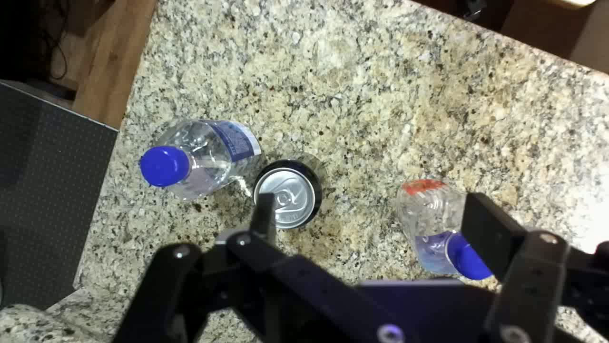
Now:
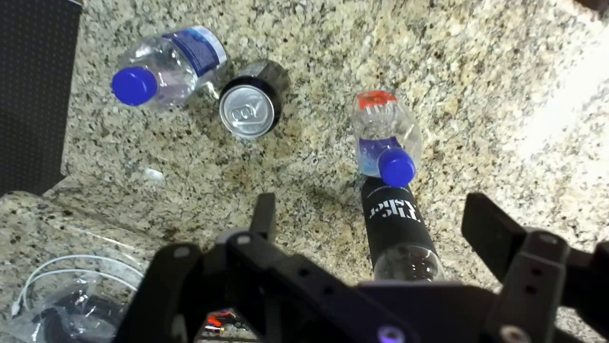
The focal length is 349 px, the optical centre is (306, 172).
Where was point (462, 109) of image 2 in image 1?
[523, 198]
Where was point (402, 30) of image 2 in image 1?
[442, 117]
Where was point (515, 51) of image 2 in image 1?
[571, 132]
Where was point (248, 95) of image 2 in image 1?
[285, 179]
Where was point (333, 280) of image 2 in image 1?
on the gripper
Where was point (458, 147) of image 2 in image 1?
hidden
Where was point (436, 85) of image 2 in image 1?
[488, 173]
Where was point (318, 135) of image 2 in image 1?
[359, 233]
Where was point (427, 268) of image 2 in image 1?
out of view
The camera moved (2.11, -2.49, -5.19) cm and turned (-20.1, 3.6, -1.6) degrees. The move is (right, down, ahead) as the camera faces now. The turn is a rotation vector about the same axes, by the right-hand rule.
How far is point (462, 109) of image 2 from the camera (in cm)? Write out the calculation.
Match in image 1: (523, 198)
Lens distortion: small
With the camera's turn undone = (523, 198) rotated by (20.1, -3.6, 1.6) degrees = (501, 80)
Shift in x = 501 − 462 = 39 px
Pixels from centre = 501 − 306 = 195 px
Depth = (focal length × move right − pixels from centre × move ahead) ÷ shift = (349 × 2.11 − 195 × (-5.19)) ÷ 39 = (736.39 − (-1012.05)) ÷ 39 = 1748.44 ÷ 39 = 44.8 cm
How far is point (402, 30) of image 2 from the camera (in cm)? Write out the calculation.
Match in image 1: (442, 117)
Lens distortion: small
With the camera's turn undone = (442, 117) rotated by (20.1, -3.6, 1.6) degrees = (436, -15)
Shift in y = -15 − 30 = -45 px
Pixels from centre = -15 − 172 = -187 px
Depth = (focal length × move down − pixels from centre × move ahead) ÷ shift = (349 × (-2.49) − (-187) × (-5.19)) ÷ (-45) = (-869.01 − 970.53) ÷ (-45) = -1839.54 ÷ (-45) = 40.9 cm
